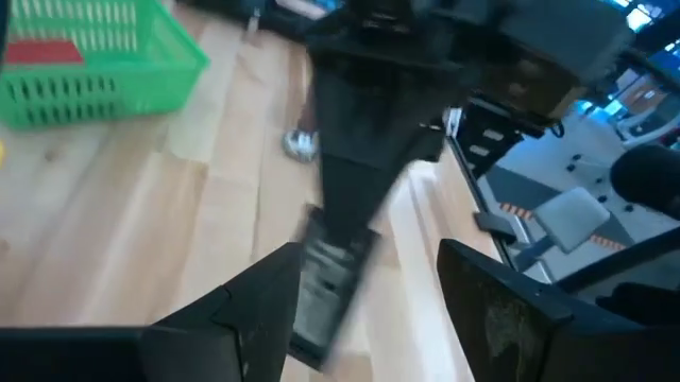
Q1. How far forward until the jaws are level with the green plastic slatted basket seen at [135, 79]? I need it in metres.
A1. 0.176 metres more.

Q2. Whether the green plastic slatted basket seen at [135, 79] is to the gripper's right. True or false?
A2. false

